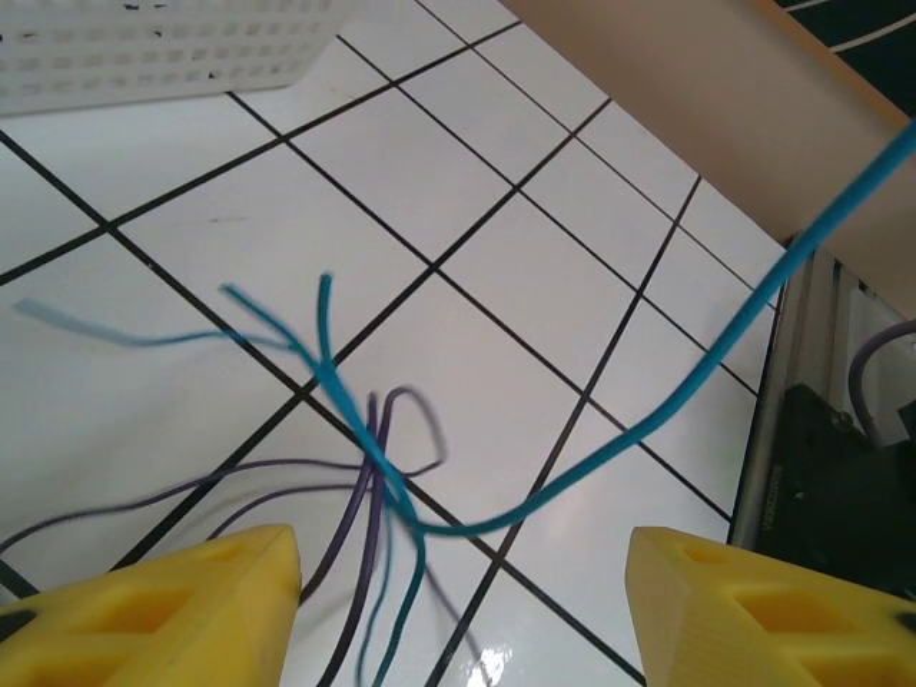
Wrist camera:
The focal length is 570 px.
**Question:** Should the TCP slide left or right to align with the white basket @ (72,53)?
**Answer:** Easy: left.

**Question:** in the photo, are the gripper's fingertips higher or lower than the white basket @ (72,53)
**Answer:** The gripper's fingertips are lower in the photo.

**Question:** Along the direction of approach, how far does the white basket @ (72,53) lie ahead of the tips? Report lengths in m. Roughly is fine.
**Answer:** Roughly 0.16 meters ahead of the tips.

